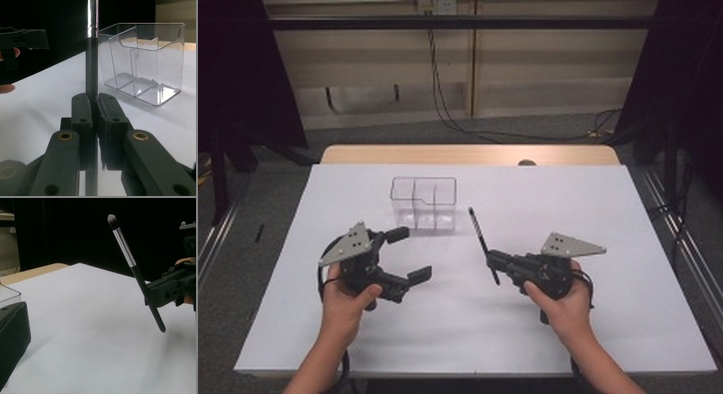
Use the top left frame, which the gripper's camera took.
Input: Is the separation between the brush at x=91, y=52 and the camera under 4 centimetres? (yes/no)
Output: no
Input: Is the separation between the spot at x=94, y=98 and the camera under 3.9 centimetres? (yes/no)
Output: no
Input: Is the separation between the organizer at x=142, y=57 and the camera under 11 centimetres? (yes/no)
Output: no
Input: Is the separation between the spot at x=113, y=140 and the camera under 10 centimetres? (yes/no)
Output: yes
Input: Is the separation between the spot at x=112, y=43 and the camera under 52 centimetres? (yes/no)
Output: yes
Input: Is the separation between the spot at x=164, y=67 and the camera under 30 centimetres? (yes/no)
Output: yes
